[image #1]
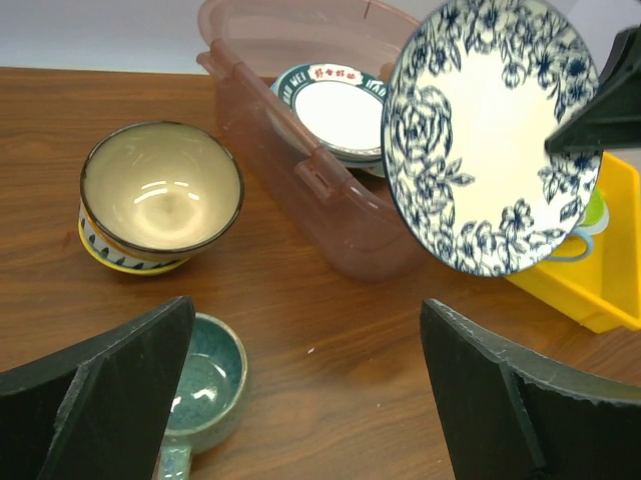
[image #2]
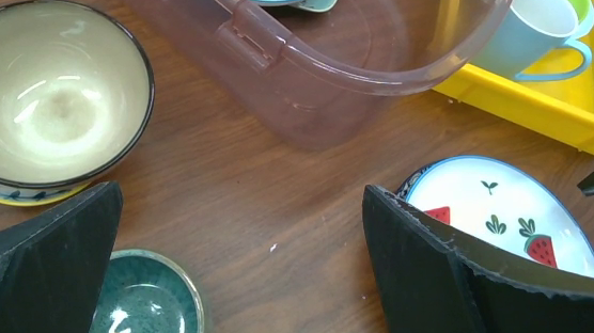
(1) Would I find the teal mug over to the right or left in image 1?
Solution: Left
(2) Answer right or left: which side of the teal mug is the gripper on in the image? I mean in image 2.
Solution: Left
